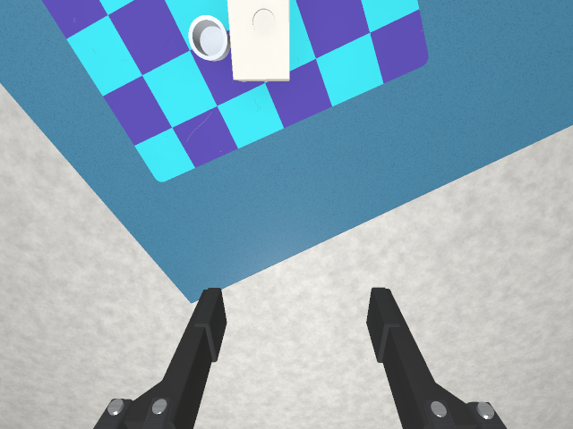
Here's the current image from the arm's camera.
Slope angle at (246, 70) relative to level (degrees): 0 degrees
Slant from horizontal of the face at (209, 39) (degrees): 0 degrees
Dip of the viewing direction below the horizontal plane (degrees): 66 degrees
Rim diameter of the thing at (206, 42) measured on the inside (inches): 1 inch
